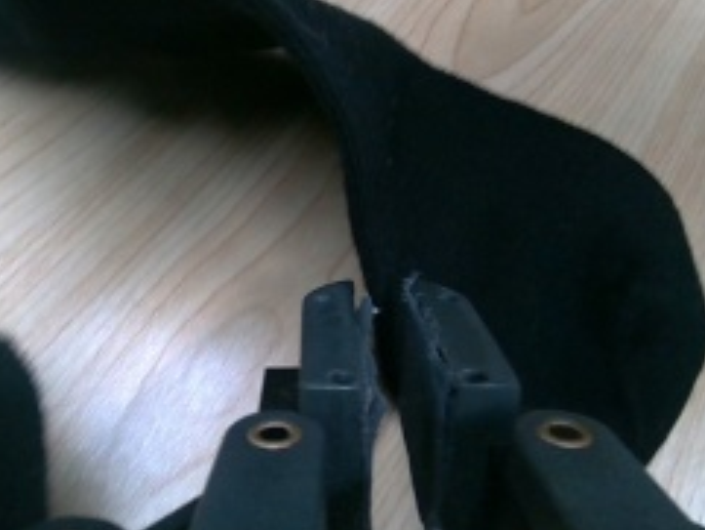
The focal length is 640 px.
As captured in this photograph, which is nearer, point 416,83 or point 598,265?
point 598,265

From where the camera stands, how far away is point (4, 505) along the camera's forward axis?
75mm

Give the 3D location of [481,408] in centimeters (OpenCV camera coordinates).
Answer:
(1.4, 1.6, 7.2)

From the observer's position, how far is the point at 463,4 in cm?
18.1

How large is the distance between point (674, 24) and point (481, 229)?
117 mm

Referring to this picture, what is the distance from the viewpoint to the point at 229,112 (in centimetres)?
14.4

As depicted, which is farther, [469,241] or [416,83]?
[416,83]

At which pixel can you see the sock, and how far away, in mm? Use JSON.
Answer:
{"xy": [513, 194], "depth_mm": 136}

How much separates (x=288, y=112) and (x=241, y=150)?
0.053 feet

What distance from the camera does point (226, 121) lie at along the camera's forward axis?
142mm

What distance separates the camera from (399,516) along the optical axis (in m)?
0.104

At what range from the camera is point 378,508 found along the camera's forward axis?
4.08 inches

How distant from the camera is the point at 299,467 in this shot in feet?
0.207

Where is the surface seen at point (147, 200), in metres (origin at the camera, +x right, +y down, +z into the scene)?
(-0.042, -0.013, 0.128)

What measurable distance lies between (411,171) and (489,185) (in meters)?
0.018

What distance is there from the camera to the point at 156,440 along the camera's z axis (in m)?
0.104

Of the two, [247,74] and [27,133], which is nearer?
[27,133]

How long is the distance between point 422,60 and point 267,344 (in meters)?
0.086
